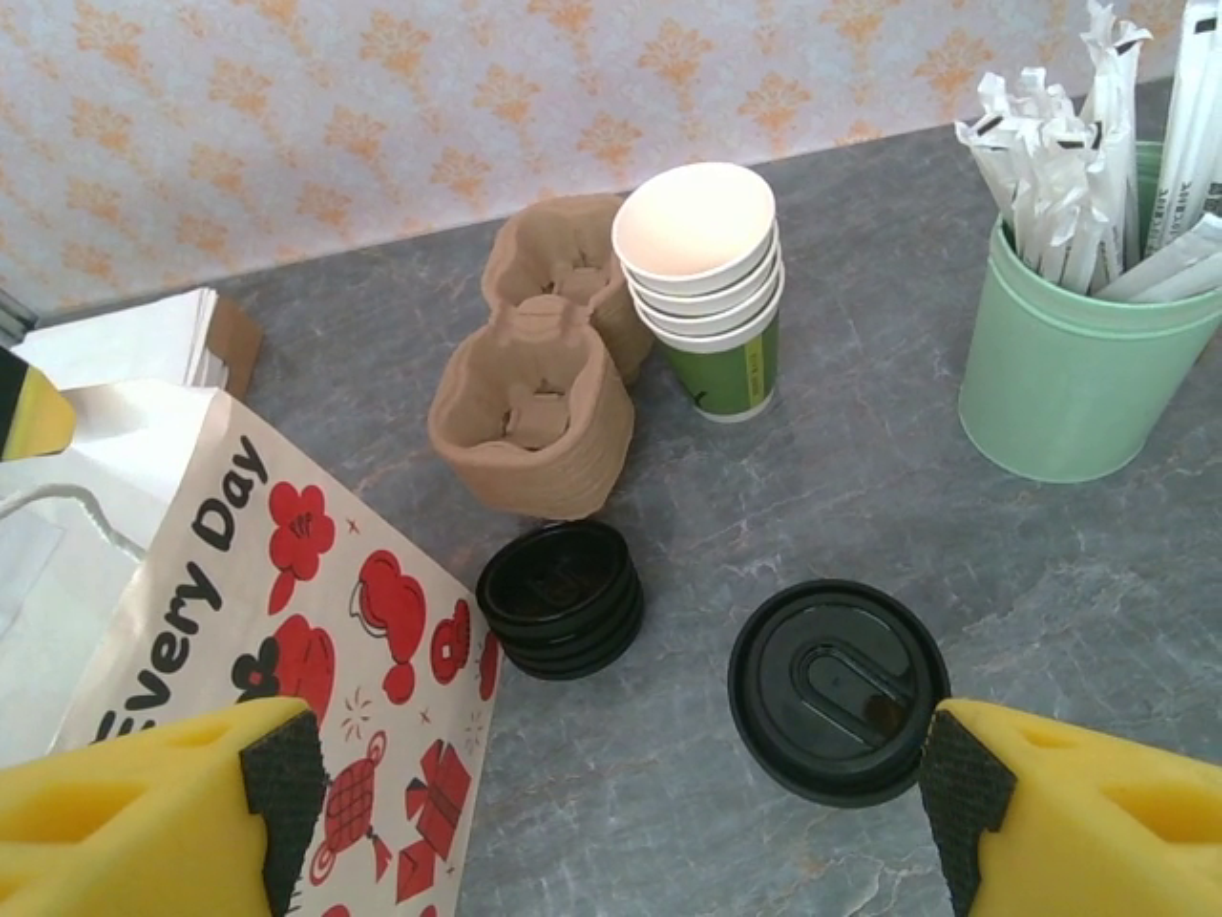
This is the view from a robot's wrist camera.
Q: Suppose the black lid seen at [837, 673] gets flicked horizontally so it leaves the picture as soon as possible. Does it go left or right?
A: right
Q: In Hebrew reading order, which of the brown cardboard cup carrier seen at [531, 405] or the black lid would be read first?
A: the black lid
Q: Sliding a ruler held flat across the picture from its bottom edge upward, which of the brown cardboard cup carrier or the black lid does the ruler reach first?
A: the black lid
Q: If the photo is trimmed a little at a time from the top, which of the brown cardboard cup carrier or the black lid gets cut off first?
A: the brown cardboard cup carrier
